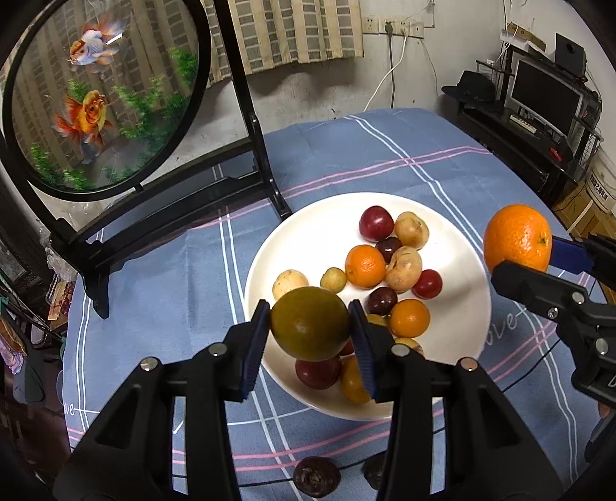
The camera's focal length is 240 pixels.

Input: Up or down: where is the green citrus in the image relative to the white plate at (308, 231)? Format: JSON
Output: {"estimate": "down"}
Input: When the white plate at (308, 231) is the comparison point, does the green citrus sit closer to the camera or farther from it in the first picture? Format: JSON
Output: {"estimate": "closer"}
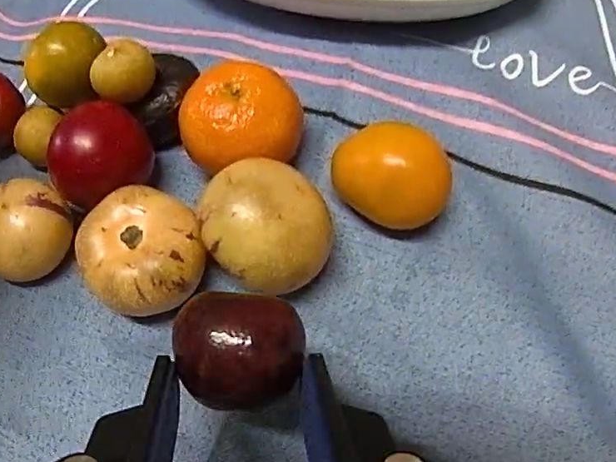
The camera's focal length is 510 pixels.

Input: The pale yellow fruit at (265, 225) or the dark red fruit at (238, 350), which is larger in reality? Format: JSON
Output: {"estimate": "pale yellow fruit"}
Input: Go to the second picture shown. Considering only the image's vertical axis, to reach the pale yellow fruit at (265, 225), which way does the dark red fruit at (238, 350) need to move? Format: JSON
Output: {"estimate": "up"}
